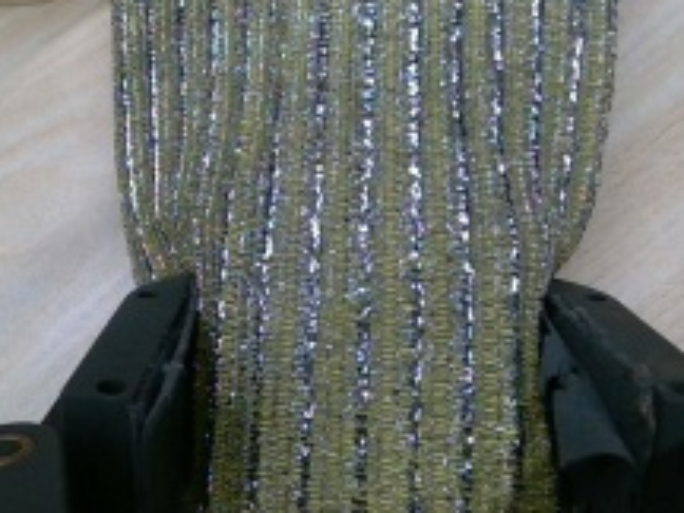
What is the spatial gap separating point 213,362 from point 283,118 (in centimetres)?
3.6

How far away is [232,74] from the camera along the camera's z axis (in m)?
0.103

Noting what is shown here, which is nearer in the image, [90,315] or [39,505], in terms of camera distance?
[39,505]

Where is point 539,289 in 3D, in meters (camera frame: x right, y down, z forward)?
(0.026, 0.004, 0.092)

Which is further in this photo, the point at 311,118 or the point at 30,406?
the point at 30,406

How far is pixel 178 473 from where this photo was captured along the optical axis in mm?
81

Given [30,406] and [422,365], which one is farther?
[30,406]

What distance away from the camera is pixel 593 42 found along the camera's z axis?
10.0cm

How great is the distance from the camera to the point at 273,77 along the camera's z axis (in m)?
0.101

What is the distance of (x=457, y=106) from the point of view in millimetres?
98

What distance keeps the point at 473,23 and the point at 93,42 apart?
0.265 feet

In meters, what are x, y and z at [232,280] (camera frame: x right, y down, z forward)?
(-0.015, 0.003, 0.093)

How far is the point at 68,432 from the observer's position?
0.068m

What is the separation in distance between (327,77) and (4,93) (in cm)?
7.8

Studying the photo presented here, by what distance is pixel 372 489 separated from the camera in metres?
0.083

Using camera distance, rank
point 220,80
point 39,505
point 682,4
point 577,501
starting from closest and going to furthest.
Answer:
point 39,505
point 577,501
point 220,80
point 682,4

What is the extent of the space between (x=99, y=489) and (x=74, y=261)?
2.68 inches

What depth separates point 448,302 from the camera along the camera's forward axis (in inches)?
3.53

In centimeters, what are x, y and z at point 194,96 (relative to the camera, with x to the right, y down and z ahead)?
(-2.3, -2.5, 10.7)

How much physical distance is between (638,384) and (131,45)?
3.71 inches

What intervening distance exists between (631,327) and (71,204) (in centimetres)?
10.1

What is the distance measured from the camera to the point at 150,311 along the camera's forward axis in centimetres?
8.6

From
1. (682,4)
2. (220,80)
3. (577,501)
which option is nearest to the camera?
(577,501)
